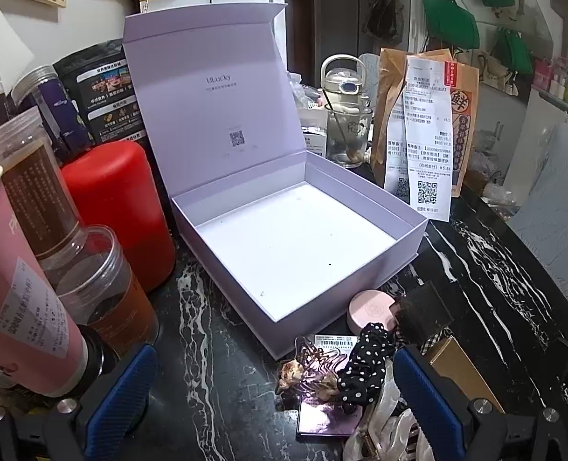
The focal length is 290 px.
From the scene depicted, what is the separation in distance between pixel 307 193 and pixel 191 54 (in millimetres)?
266

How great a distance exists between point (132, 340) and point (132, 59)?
0.323 meters

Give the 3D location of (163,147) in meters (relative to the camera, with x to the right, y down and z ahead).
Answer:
(-0.144, -0.103, 0.317)

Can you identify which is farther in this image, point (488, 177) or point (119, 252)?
point (488, 177)

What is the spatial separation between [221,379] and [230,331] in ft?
0.164

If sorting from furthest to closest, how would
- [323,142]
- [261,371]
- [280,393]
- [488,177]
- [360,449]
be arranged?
1. [488,177]
2. [323,142]
3. [261,371]
4. [280,393]
5. [360,449]

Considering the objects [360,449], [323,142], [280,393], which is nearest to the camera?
[360,449]

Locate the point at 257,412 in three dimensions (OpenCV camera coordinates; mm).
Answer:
(-21, 145, 195)

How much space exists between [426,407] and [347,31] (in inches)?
137.89

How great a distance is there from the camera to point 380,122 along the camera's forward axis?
1.370 ft

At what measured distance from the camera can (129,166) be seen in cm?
22.2

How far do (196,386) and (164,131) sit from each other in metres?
0.285

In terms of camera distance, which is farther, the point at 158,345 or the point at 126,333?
the point at 158,345

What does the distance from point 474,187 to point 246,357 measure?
1886 mm

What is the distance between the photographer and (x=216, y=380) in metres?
0.217

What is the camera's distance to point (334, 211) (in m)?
0.399

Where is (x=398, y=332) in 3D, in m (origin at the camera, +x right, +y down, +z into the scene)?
(0.104, 0.088, 0.230)

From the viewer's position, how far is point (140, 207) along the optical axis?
243mm

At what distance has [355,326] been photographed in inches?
9.52

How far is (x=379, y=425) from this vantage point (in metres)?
0.152

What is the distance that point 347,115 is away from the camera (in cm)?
51.8

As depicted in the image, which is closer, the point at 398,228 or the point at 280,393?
the point at 280,393

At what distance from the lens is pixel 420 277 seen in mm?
307
